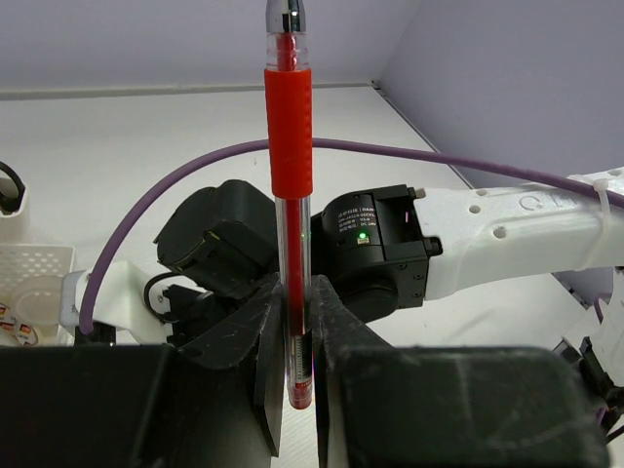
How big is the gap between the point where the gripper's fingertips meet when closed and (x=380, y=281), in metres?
0.09

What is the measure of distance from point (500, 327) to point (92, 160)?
0.66m

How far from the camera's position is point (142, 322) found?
0.855ft

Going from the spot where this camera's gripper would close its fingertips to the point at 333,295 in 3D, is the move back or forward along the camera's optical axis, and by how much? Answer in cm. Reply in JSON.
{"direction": "back", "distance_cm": 3.4}

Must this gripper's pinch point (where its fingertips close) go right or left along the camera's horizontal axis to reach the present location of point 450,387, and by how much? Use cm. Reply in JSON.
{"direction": "right", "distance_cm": 1.7}

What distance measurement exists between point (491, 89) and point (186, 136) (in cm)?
63.6

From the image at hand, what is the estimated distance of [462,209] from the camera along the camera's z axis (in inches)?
9.75

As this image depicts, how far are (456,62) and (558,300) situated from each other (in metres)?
0.55

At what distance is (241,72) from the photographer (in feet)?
2.54

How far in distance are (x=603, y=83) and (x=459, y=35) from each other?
308 millimetres

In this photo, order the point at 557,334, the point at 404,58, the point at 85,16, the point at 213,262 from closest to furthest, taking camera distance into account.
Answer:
the point at 213,262, the point at 85,16, the point at 557,334, the point at 404,58

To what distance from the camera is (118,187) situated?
50.8cm

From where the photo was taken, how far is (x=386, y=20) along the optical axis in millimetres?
871

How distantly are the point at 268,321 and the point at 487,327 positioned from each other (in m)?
0.59

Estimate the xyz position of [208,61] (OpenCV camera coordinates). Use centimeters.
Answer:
(-20.1, -33.5, 71.6)

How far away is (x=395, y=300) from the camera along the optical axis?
0.23 m

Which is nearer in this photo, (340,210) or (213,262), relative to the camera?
(213,262)

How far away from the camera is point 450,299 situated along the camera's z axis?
60.7 cm

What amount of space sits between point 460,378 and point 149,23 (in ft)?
2.40

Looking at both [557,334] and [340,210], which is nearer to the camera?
[340,210]

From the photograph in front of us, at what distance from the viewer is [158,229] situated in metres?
0.49

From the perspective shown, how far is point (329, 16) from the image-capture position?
779mm

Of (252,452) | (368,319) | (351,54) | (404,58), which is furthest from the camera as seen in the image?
(404,58)

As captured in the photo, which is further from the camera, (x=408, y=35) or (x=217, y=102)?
(x=408, y=35)

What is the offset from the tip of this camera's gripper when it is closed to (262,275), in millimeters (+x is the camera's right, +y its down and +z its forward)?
(-25, 5, 81)

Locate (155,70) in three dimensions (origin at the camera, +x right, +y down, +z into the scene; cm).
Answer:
(-28.3, -30.0, 67.2)

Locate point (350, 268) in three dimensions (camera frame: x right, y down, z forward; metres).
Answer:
(0.021, 0.017, 0.227)
